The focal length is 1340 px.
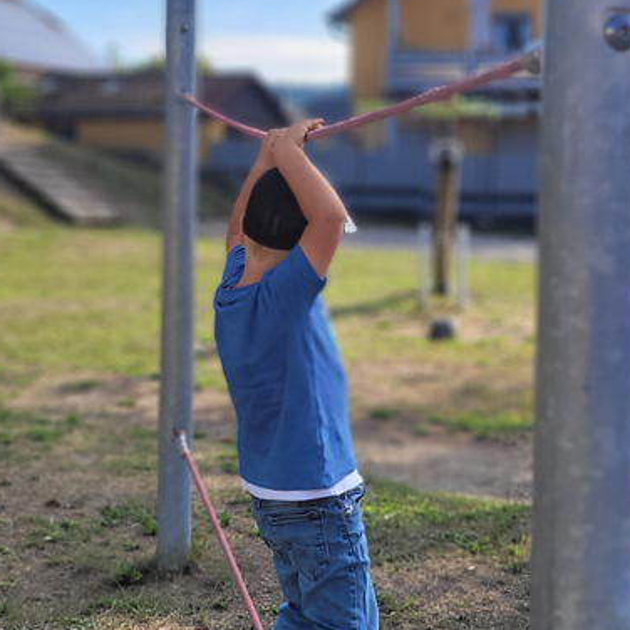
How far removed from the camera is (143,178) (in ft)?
102

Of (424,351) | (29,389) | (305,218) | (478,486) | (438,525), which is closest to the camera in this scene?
(305,218)

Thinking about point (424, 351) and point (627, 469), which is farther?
point (424, 351)

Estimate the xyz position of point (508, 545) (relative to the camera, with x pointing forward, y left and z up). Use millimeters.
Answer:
(5880, -863, -1026)

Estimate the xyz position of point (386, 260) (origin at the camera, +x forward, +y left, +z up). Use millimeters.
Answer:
(22952, -1219, 918)

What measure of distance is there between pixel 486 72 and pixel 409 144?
32.8m

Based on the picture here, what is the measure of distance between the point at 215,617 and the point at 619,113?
3.52m

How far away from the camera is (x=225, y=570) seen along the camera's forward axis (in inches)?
218

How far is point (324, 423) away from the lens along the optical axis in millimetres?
3245

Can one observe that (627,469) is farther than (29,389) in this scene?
No

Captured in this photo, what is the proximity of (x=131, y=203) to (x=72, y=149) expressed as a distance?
3668 millimetres

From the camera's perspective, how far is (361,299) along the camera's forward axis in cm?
1657

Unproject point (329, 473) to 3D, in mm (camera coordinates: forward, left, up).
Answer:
(3216, -34, -382)

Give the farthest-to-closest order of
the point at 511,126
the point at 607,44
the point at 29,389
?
1. the point at 511,126
2. the point at 29,389
3. the point at 607,44

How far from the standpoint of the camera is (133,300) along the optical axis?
52.7 feet

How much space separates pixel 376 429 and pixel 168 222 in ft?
12.5

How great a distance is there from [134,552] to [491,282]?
13920 mm

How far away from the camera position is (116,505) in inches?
256

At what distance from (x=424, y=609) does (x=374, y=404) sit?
4.87 meters

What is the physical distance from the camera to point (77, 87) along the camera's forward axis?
138 ft

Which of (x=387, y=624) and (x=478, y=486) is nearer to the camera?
(x=387, y=624)

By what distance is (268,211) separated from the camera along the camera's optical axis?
326 centimetres

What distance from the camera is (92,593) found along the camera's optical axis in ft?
17.3
